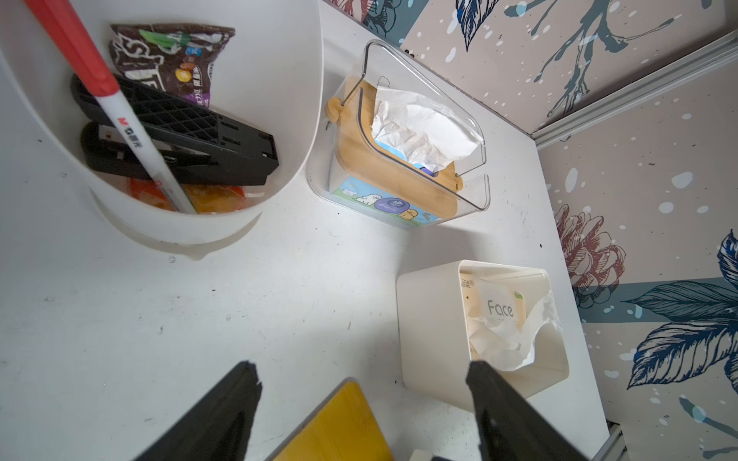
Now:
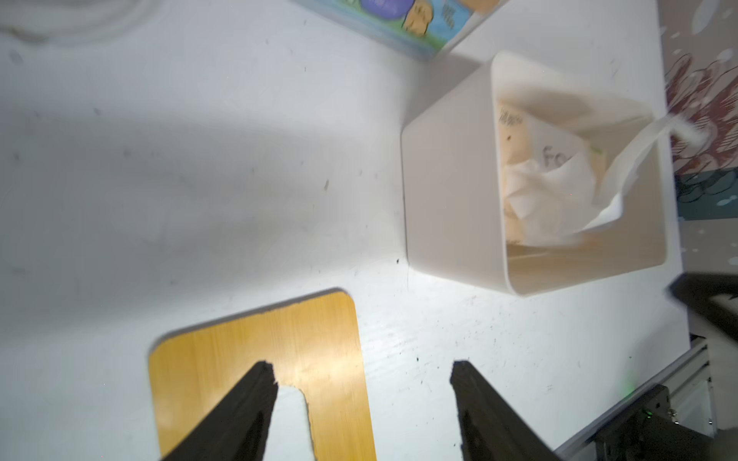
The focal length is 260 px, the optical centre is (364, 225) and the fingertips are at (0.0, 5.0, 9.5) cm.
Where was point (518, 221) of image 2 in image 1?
[478, 354]
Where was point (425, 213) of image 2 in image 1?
[416, 346]
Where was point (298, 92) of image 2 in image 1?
[333, 260]
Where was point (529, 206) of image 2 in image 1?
[483, 345]
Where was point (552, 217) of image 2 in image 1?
[497, 355]
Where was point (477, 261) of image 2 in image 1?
[451, 386]
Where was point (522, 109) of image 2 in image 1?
[473, 274]
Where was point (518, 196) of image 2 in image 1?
[476, 338]
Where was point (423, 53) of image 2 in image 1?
[409, 226]
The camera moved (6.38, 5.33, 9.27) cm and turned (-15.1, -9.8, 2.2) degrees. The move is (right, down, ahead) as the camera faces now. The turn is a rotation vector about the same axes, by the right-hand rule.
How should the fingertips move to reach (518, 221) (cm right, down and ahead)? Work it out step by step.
Same point in image 1: (478, 354)
Lens distortion: small, but non-square pixels can throw off triangulation
Depth by eye: about 18.0 cm
Right of the camera = (x - centre x) * depth / focal length = (518 - 364) * 18.0 / 260 = 10.7 cm
Down from the camera = (y - centre y) * depth / focal length = (221 - 225) * 18.0 / 260 = -0.3 cm
From the fingertips = (right, down, depth) - fingertips = (10.7, -0.3, 18.0) - (0.0, 5.0, 9.5) = (10.7, -5.3, 8.5) cm
Between the fingers? no
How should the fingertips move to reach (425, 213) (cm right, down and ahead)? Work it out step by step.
Same point in image 1: (416, 346)
Lens distortion: small, but non-square pixels can throw off triangulation
Depth by eye: about 19.8 cm
Right of the camera = (x - centre x) * depth / focal length = (425 - 364) * 19.8 / 260 = 4.6 cm
Down from the camera = (y - centre y) * depth / focal length = (213 - 225) * 19.8 / 260 = -0.9 cm
From the fingertips = (right, down, depth) - fingertips = (4.6, -0.9, 19.8) - (0.0, 5.0, 9.5) = (4.6, -5.9, 10.3) cm
Between the fingers? no
